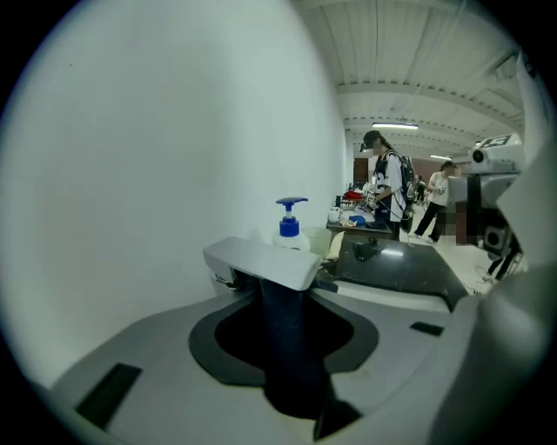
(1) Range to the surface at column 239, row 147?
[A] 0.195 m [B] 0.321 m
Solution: [A]
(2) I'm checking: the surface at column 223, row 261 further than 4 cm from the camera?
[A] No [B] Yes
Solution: [B]
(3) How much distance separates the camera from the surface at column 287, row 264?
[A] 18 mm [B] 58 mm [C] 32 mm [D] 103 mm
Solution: [D]
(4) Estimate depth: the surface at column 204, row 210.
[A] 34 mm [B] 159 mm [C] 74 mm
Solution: [B]
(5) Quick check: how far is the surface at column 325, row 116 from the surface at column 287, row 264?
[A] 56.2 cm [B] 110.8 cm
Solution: [B]
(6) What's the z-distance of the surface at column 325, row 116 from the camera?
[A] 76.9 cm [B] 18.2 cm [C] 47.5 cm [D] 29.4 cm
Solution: [A]
